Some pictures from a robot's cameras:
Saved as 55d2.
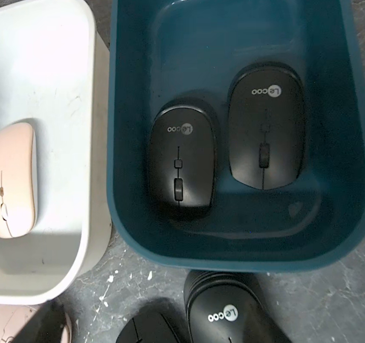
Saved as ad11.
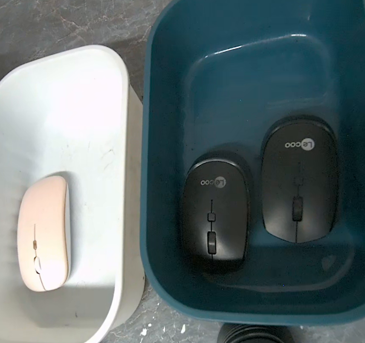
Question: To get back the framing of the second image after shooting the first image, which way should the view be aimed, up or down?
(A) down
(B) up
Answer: B

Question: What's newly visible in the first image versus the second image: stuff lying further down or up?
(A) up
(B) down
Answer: B

